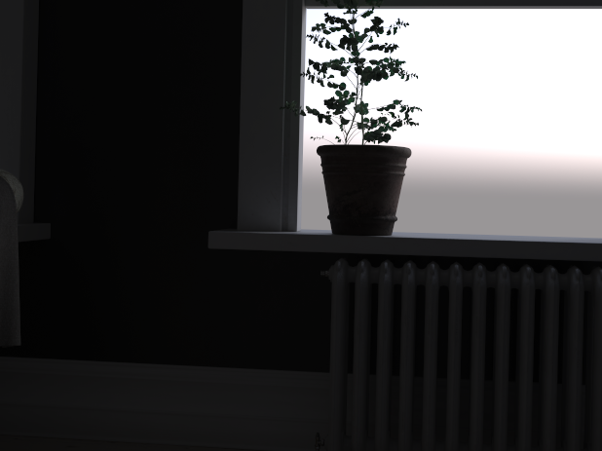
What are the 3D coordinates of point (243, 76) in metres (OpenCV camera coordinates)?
(-0.23, -0.60, 3.49)

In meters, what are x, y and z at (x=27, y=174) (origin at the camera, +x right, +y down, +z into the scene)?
(-1.16, -0.22, 3.73)

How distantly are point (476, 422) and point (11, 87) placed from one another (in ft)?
7.59

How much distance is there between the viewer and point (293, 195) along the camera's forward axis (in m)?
3.50

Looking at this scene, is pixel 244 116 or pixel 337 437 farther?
pixel 244 116

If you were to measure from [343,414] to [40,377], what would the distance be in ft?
4.48

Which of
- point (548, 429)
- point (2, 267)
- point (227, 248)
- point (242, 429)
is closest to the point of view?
point (2, 267)

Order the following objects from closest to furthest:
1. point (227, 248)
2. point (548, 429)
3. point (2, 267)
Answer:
point (2, 267) → point (548, 429) → point (227, 248)

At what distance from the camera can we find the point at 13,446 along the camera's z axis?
3.65 metres

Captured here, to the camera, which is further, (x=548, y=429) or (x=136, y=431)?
(x=136, y=431)

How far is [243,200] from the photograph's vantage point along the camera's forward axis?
11.5 feet

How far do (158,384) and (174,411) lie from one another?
5.3 inches

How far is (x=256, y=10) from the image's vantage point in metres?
3.47

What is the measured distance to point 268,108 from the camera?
11.4 feet

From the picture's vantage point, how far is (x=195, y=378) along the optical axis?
3687mm

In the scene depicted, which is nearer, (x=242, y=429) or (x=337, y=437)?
(x=337, y=437)

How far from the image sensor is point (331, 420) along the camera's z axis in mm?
3222

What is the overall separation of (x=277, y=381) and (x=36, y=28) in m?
1.82

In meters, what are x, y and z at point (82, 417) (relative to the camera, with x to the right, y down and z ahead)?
(-0.92, 0.81, 3.76)

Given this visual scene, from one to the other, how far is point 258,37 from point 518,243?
131 cm

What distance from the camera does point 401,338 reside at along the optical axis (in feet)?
10.4

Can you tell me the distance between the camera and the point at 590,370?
10.4ft

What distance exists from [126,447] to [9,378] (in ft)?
2.04
